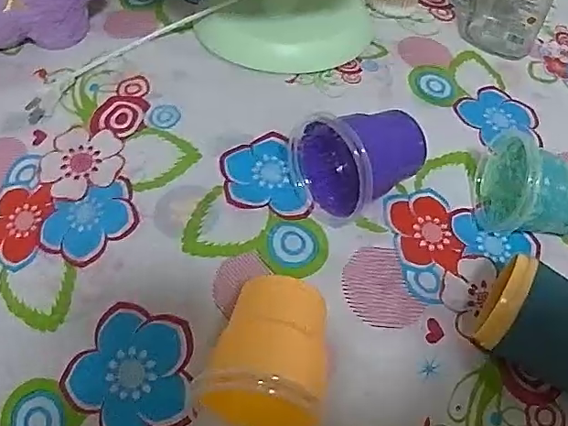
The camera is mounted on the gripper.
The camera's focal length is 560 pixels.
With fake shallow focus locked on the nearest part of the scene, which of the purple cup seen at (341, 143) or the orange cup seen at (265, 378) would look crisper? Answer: the orange cup
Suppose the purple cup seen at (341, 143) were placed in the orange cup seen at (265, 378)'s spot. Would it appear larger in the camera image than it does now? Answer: yes
